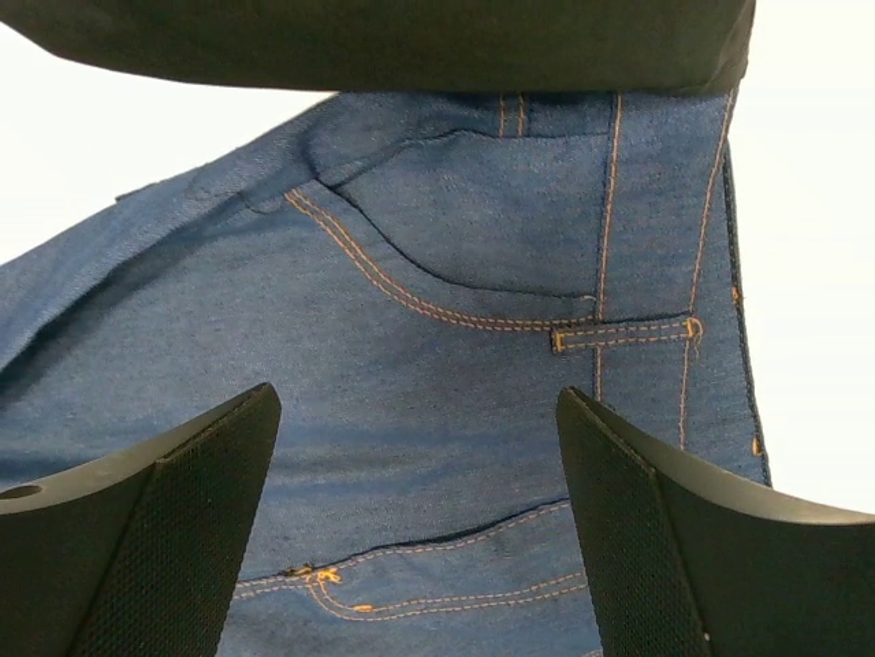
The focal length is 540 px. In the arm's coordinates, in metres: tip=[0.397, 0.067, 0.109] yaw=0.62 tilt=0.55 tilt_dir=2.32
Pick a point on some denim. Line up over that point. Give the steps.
Denim: at (424, 263)
Going straight down, the gripper lands at: (439, 304)
Gap right in the picture ≈ -0.007 m
Gap up in the picture ≈ 0.017 m
Picture right, in the arm's axes = (cos(yaw), sin(yaw)) = (cos(0.62), sin(0.62)) = (0.814, 0.581)
Picture up, in the arm's axes = (-sin(yaw), cos(yaw)) = (-0.581, 0.814)
Move = gap right × picture right + gap up × picture up = -0.007 × (0.814, 0.581) + 0.017 × (-0.581, 0.814) = (-0.016, 0.010) m
Target = tip + move = (0.397, 0.067) + (-0.016, 0.010) = (0.381, 0.077) m
Length of the move = √((-0.016)² + 0.010²) = 0.019 m
Already lined up (within 0.02 m)? 0.019 < 0.02, so yes
